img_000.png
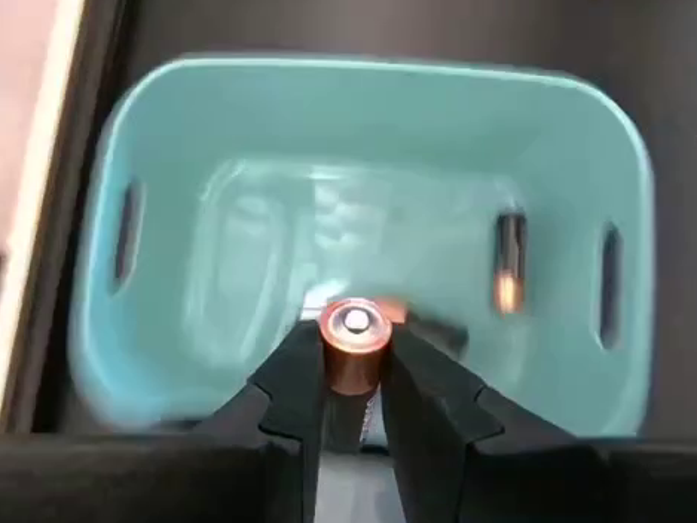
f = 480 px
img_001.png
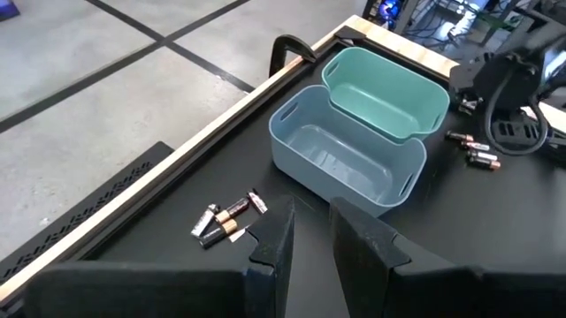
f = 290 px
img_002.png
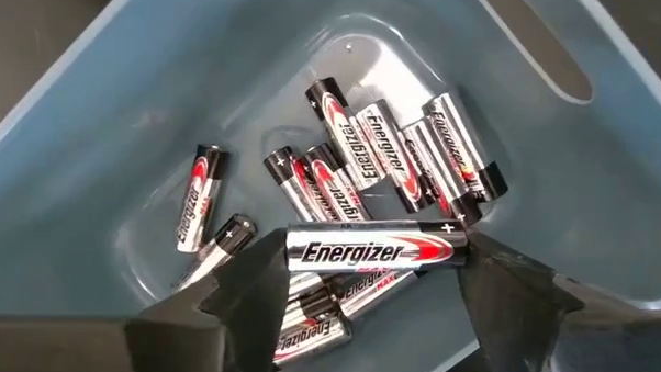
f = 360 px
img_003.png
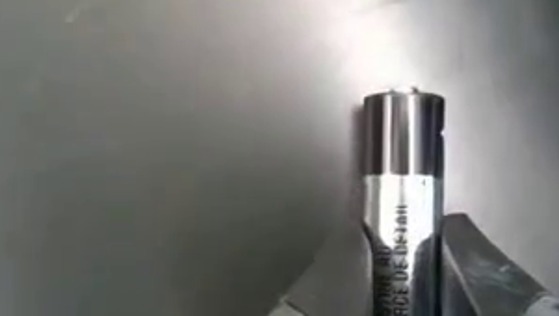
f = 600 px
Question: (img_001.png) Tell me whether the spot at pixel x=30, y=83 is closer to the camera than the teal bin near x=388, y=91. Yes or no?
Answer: No.

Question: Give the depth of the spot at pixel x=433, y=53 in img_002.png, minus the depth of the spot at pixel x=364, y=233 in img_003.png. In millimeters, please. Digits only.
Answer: 37

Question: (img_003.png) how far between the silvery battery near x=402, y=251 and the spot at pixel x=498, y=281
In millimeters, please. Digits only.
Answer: 17

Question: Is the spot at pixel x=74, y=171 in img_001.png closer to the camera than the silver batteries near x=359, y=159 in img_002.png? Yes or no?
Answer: No.

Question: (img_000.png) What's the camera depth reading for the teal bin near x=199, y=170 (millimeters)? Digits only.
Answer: 233

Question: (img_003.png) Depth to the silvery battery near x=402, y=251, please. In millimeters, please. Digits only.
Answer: 92

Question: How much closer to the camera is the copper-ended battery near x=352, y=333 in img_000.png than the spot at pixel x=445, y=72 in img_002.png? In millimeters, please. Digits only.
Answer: 45

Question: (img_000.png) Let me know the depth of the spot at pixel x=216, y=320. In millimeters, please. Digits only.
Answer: 252

